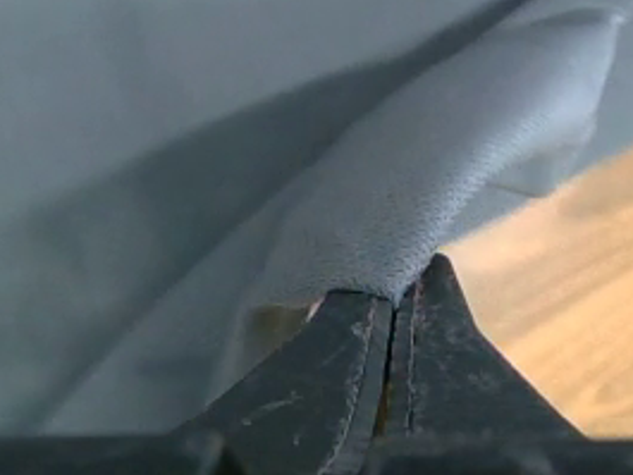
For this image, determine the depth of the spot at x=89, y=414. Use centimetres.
Maybe 23.2 centimetres.
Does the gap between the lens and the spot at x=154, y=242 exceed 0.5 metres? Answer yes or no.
No.
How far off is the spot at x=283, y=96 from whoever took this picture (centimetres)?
Maybe 23.9 centimetres.
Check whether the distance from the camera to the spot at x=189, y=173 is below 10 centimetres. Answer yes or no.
No.
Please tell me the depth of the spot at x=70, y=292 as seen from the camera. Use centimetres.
22.9 centimetres from the camera.
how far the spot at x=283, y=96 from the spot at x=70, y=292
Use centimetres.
Straight line: 6.9 centimetres.
